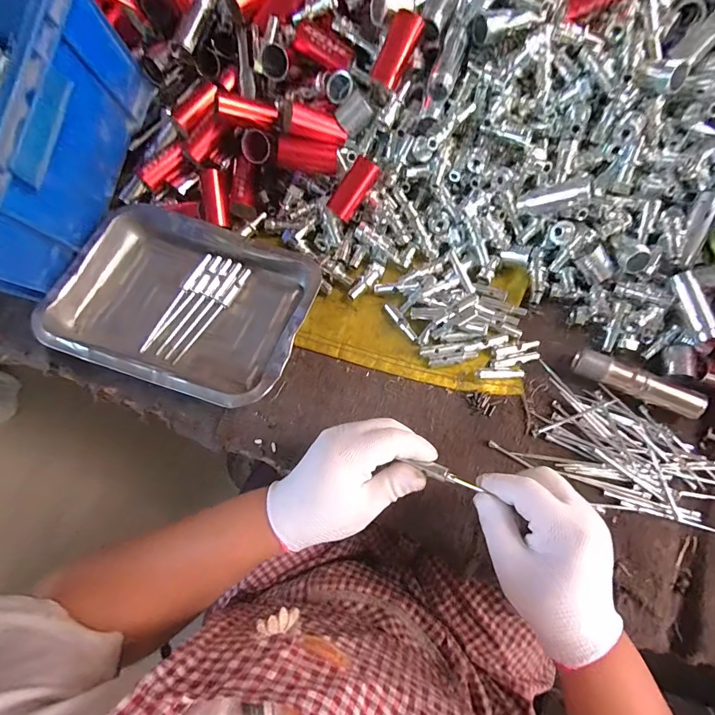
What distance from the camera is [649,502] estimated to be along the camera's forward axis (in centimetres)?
35.6

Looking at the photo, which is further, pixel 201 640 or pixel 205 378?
pixel 205 378

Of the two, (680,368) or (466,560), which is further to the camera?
(680,368)

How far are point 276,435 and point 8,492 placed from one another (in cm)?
161.8

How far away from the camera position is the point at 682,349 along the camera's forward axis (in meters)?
0.398

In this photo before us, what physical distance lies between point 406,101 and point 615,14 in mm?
215

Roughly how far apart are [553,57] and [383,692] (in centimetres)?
57.1

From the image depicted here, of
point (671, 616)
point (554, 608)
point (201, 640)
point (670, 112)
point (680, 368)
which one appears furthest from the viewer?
point (670, 112)

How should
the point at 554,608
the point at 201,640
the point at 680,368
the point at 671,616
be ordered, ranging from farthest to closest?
the point at 680,368 → the point at 671,616 → the point at 201,640 → the point at 554,608

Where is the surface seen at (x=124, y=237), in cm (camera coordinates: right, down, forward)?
(-27.4, -13.9, 49.4)

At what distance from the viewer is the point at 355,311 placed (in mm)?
453

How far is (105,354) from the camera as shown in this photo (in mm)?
425

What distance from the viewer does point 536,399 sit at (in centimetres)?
40.5

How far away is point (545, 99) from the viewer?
1.367 ft

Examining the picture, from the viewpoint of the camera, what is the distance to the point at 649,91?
0.410m

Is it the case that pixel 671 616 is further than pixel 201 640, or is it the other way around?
pixel 671 616

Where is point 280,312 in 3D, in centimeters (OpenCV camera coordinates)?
(-8.4, -4.8, 45.0)

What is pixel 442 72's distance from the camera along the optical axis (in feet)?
1.334

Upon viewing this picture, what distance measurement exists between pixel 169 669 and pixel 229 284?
359 mm

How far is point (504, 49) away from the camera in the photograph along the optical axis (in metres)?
0.420

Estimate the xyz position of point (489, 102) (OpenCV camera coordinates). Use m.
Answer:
(0.138, -0.262, 0.423)

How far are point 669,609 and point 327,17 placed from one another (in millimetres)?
699

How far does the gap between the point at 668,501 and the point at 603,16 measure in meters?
0.483
